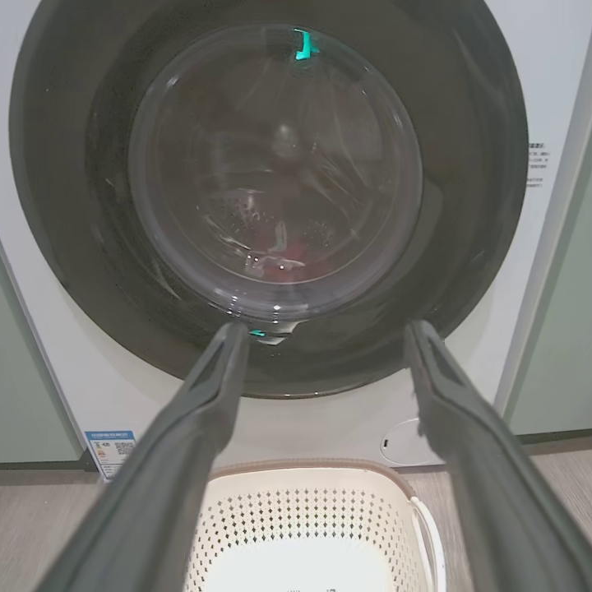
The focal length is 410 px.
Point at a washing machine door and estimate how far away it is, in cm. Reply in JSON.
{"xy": [270, 197], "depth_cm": 45.0}
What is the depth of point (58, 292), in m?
0.45
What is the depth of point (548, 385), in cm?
59.9
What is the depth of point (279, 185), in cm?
44.3
